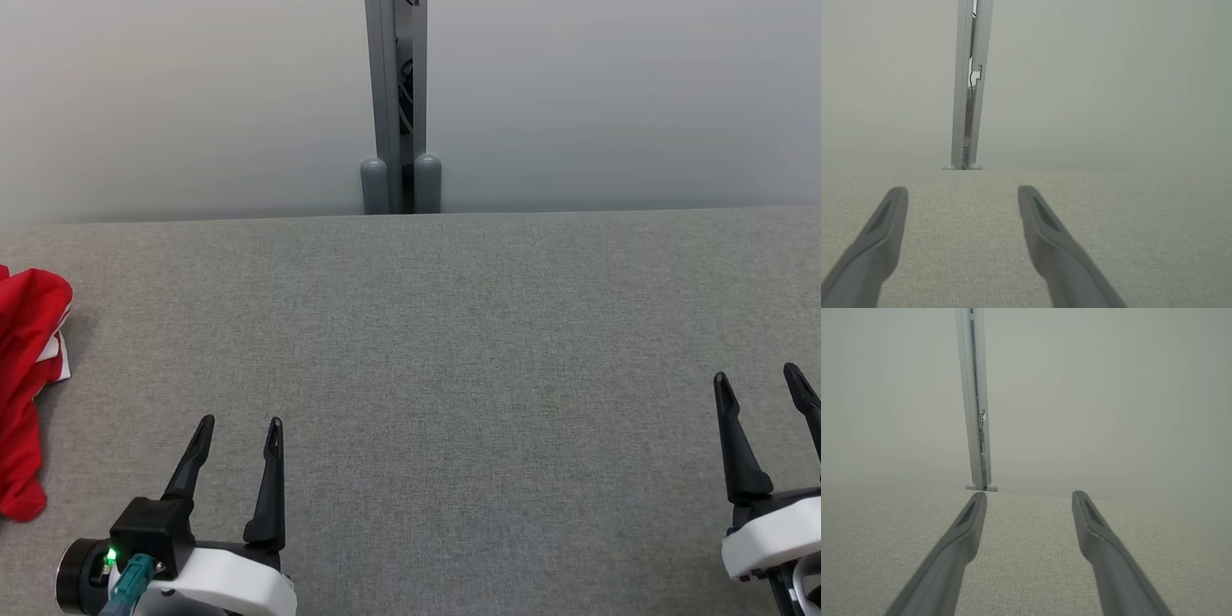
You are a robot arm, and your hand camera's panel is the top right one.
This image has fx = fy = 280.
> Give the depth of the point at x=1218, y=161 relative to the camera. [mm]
959
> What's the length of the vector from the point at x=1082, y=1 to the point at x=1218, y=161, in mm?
653
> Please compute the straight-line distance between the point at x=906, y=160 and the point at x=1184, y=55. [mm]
747
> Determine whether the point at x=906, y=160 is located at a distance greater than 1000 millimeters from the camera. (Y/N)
N.
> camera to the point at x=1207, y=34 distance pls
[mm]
772
